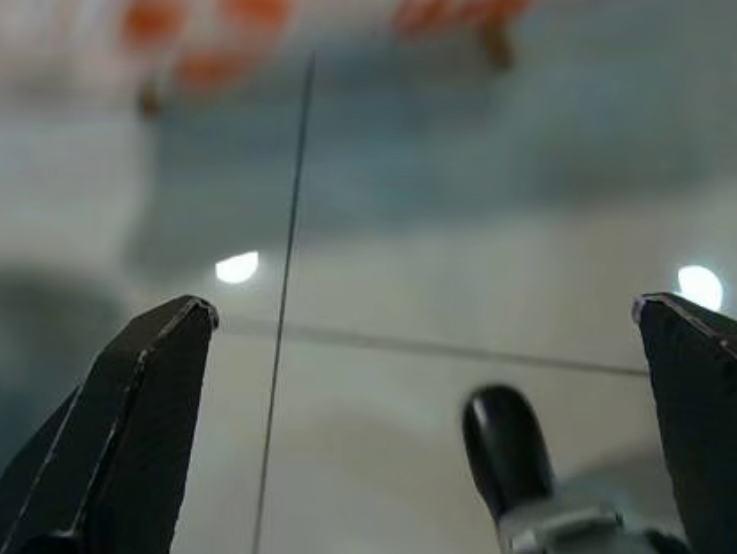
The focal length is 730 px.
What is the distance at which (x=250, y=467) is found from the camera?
754 millimetres

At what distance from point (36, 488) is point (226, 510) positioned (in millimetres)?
731

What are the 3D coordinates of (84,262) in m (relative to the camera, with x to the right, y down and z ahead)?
(-0.317, -0.016, 0.815)

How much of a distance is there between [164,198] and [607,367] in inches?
19.43

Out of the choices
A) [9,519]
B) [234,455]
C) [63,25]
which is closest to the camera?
[9,519]

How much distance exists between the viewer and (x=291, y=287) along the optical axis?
29.79 inches

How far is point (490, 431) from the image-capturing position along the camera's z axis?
0.69m

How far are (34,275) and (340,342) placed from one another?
0.37 meters

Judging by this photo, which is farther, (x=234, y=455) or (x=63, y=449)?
(x=234, y=455)

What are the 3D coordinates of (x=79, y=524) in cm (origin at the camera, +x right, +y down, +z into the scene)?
(-2.6, 2.3, 6.8)

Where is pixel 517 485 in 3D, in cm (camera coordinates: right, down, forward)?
(13.4, 18.8, 66.0)

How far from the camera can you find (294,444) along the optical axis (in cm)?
74.7

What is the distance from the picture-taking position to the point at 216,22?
306 mm

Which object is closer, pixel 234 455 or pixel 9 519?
pixel 9 519

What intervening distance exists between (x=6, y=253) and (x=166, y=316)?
0.84 m

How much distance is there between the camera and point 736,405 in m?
0.08

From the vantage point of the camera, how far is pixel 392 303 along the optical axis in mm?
738

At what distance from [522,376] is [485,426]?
0.06 m

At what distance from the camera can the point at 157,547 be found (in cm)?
8.7

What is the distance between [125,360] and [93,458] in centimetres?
1.4

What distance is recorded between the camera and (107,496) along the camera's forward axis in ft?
0.24

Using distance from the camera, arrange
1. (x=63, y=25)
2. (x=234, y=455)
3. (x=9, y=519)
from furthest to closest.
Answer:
1. (x=234, y=455)
2. (x=63, y=25)
3. (x=9, y=519)

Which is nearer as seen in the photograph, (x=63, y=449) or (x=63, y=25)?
(x=63, y=449)
